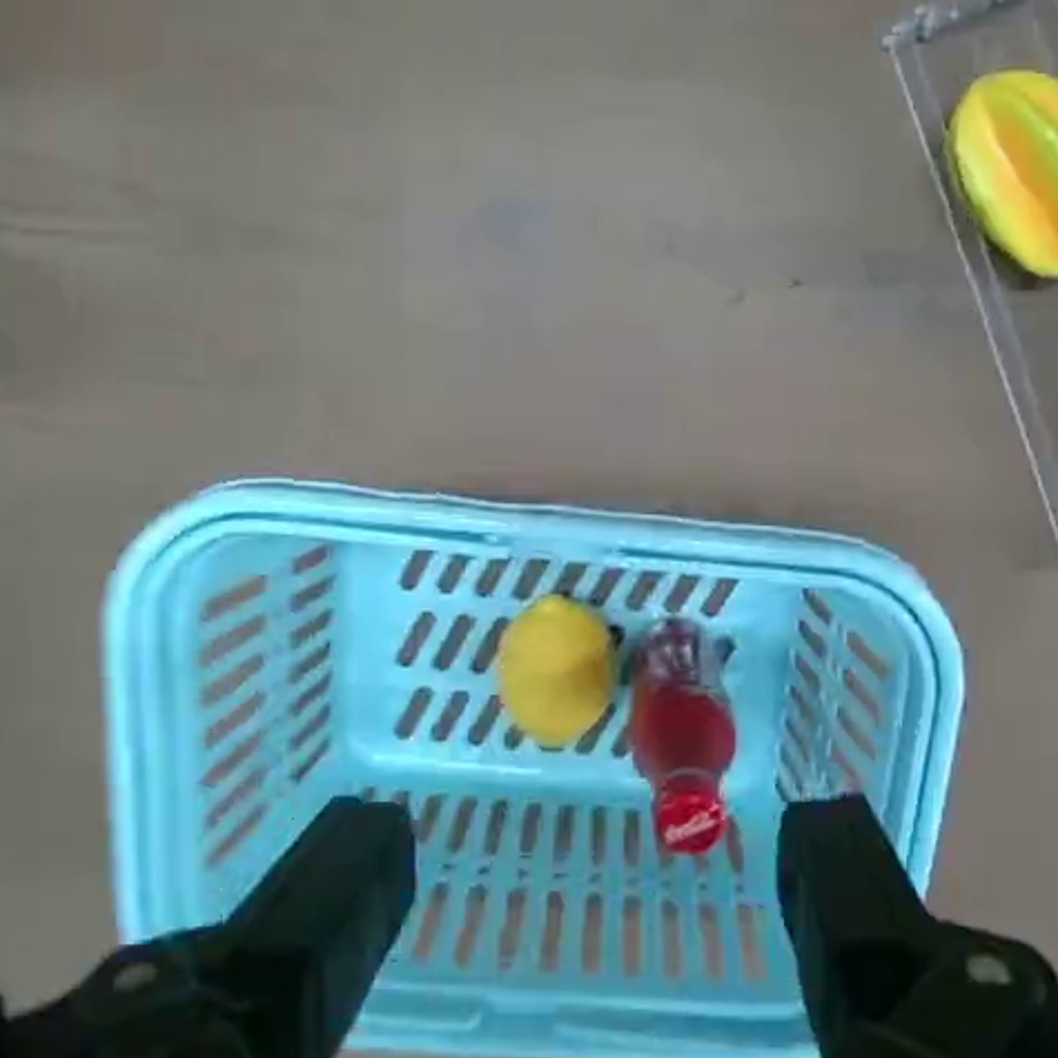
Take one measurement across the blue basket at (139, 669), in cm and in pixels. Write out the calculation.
True span ≈ 32.2 cm
Edges: (108, 743), (941, 825)
Span in pixels = √((941 - 108)² + (825 - 743)²) = 837 px
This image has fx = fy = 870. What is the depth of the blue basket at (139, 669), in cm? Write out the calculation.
Depth = focal length · true span / span in pixels = 870 · 32.2 / 837 = 33.5 cm
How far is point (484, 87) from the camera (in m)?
0.442
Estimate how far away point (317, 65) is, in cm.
43.8
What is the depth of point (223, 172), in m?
0.449
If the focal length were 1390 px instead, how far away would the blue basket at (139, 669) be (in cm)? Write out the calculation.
Depth = focal length · true span / span in pixels = 1390 · 32.2 / 837 = 53.5 cm
